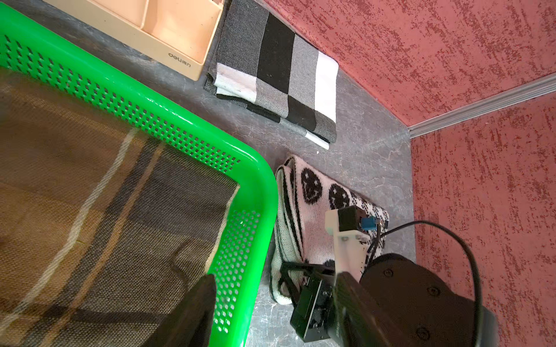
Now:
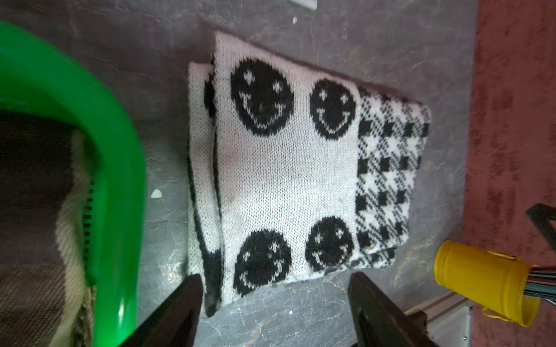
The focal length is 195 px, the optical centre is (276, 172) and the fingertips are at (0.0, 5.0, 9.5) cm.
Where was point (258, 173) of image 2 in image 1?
[304, 221]
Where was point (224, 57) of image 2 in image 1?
[299, 166]
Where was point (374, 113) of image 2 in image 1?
[358, 207]
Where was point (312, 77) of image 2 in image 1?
[329, 181]
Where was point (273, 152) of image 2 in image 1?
[311, 212]
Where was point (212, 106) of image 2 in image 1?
[291, 184]
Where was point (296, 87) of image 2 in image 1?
[323, 184]
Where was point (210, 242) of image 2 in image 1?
[286, 254]
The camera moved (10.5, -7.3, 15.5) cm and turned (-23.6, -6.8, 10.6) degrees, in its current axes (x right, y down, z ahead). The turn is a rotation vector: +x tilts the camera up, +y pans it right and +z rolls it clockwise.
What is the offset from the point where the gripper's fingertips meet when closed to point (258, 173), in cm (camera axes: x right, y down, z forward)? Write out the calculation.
In image 1: (304, 221)
Lens distortion: small
Corrected for the turn = (304, 221) rotated by (23.6, 6.8, -10.6) degrees = (329, 132)
Parallax in x = 329 - 258 = 71 px
Pixels from centre = 329 - 276 = 53 px
Depth = (focal length · move right - pixels from centre · move ahead) / parallax = (195 · 10.5 - 53 · 15.5) / 71 = (2047.5 - 821.5) / 71 = 1226 / 71 = 17.3 cm
Right of the camera = (x - centre x) · depth / focal length = (258 - 276) · 17.3 / 195 = -1.6 cm
Down from the camera = (y - centre y) · depth / focal length = (173 - 172) · 17.3 / 195 = 0.1 cm
Offset = (right, down, depth) - fingertips = (-1.6, 0.1, 17.3) - (0.0, 5.0, 9.5) = (-1.6, -4.9, 7.8) cm
Would the fingertips close on that exact spot? no
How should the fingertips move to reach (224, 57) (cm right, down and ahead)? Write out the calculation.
In image 1: (299, 166)
Lens distortion: small
Corrected for the turn = (299, 166) rotated by (23.6, 6.8, -10.6) degrees = (317, 71)
Parallax in x = 317 - 224 = 93 px
Pixels from centre = 317 - 276 = 41 px
Depth = (focal length · move right - pixels from centre · move ahead) / parallax = (195 · 10.5 - 41 · 15.5) / 93 = (2047.5 - 635.5) / 93 = 1412 / 93 = 15.2 cm
Right of the camera ≈ -4.0 cm
Down from the camera ≈ -8.3 cm
Offset = (right, down, depth) - fingertips = (-4.0, -8.3, 15.2) - (0.0, 5.0, 9.5) = (-4.0, -13.3, 5.7) cm
Would the fingertips close on that exact spot? no
